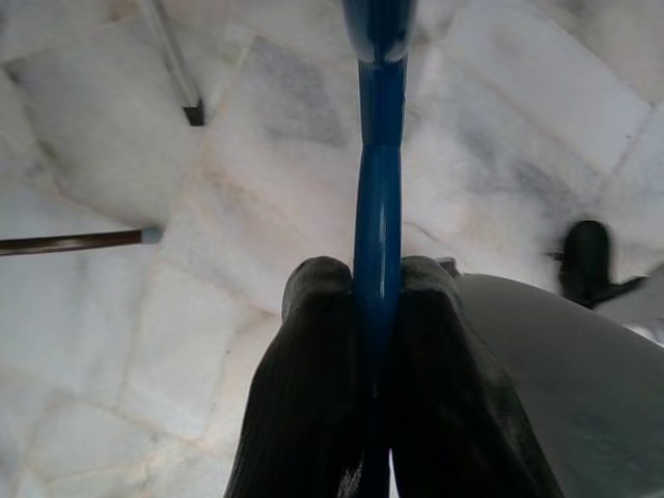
<question>What's the z-distance of the surface at (130, 92) from the camera in mm?</question>
<answer>609</answer>
<question>does the surface at (590, 60) exceed 300 mm in distance from the camera
Reply YES or NO.</question>
<answer>YES</answer>
<question>How far is the surface at (275, 35) to the surface at (149, 361) in mm?</question>
<answer>518</answer>
<question>Give me the range from the camera to the surface at (275, 35). [mm]</question>
<answer>599</answer>
<question>Depth to the surface at (43, 417), please. [mm]</question>
<answer>656</answer>
<question>camera to the surface at (149, 361) distance pls
[mm]</question>
<answer>644</answer>
<question>Estimate the distance between the camera and the surface at (148, 303). [mm]</question>
<answer>636</answer>
<question>Tell me how far into the scene the surface at (163, 232) sits, measured from the camera. [mm]</question>
<answer>626</answer>
